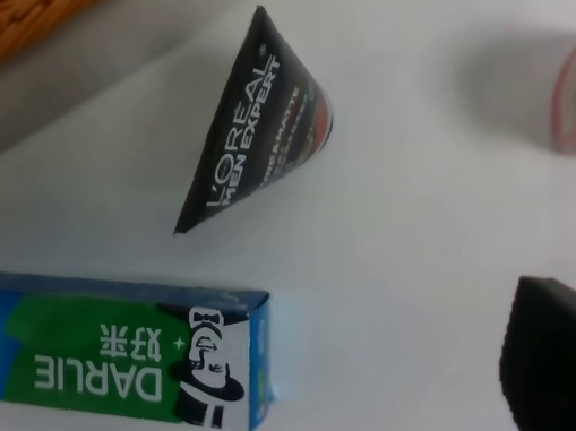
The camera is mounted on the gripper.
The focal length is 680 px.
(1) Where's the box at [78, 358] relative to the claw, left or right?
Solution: Left.
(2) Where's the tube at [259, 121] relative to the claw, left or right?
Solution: Right.
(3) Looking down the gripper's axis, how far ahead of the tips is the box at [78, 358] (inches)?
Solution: 6.9 in.
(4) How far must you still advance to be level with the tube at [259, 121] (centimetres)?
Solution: 12.9 cm.
